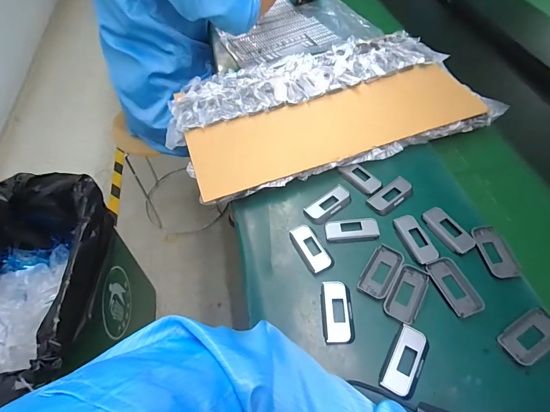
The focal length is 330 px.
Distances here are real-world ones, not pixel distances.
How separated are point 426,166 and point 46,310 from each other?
711mm

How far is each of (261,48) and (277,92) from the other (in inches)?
9.05

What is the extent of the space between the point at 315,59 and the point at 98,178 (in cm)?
128.7

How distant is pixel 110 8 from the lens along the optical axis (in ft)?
2.331

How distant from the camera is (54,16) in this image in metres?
2.222

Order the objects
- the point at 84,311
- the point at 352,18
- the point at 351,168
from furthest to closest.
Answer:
the point at 352,18 → the point at 84,311 → the point at 351,168

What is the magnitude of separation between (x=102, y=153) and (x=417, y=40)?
159.8cm

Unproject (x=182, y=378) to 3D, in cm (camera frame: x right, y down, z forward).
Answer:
(-7.1, 13.3, 25.2)

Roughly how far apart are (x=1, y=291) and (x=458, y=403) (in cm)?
90.9

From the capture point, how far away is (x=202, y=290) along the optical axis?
3.930 ft

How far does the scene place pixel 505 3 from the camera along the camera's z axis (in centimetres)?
119.0

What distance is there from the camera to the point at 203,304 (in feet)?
3.875

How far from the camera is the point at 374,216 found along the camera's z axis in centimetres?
48.6

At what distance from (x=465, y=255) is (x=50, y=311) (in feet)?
2.211

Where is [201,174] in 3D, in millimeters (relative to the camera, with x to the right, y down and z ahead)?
(-121, -52, 537)

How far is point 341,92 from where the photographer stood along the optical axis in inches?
24.58

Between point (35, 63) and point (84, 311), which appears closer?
point (84, 311)

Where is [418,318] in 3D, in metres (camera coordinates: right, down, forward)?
(0.175, 0.137, 0.399)

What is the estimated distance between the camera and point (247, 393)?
10.94 inches

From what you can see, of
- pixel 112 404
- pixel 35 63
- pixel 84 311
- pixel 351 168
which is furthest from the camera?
pixel 35 63

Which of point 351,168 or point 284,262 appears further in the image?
point 351,168

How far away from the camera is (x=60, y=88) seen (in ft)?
6.175
